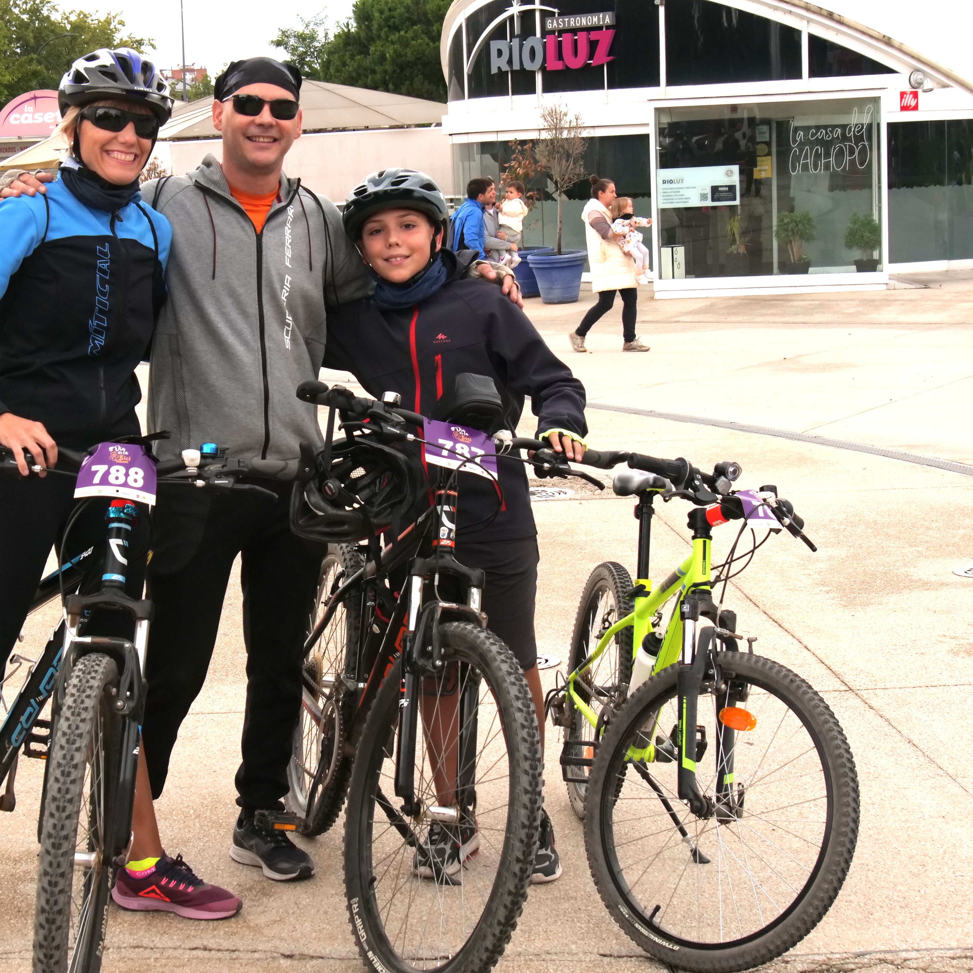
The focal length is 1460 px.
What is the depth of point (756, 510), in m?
3.033
